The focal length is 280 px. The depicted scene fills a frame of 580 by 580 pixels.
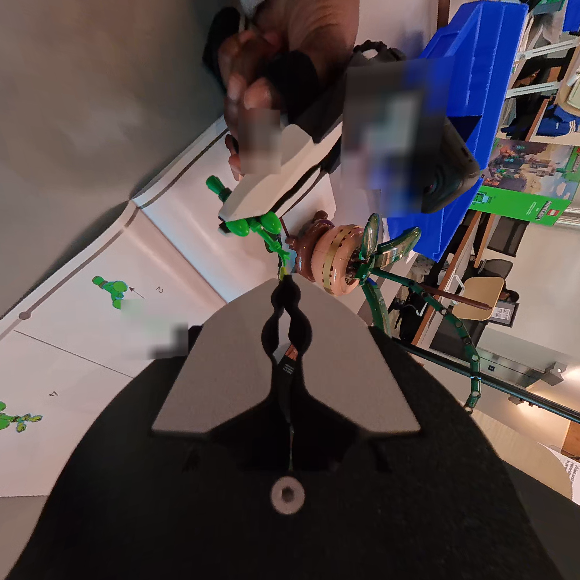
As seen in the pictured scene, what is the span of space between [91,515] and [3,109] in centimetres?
17.2

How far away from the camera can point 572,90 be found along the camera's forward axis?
714 mm

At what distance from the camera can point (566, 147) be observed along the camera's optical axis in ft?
2.46

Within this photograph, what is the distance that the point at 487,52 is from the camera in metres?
0.41

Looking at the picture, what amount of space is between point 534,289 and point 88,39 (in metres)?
5.84

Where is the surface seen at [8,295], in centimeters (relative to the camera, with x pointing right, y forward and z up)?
(-15.0, 14.9, -0.4)

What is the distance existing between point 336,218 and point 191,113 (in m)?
0.24

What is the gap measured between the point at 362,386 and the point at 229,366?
0.04 metres

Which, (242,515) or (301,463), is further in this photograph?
(301,463)

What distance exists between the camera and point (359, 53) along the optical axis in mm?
142

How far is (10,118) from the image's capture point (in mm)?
132

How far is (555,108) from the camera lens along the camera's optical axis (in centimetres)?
294.0

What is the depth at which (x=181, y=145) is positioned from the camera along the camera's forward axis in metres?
0.20

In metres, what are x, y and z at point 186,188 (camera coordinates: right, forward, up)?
(-0.075, 0.206, 0.072)

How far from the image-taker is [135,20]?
15.7 cm

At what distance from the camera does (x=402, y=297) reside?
2.68 metres

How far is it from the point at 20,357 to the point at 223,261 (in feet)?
0.49

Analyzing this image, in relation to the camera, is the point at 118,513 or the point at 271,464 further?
the point at 271,464

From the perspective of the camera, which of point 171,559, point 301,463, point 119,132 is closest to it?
point 171,559

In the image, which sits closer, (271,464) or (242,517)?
(242,517)

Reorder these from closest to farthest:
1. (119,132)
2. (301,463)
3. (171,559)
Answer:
1. (171,559)
2. (119,132)
3. (301,463)

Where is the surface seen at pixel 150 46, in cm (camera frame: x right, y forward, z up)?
(-7.9, 16.5, 13.7)

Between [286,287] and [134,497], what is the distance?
0.08 metres
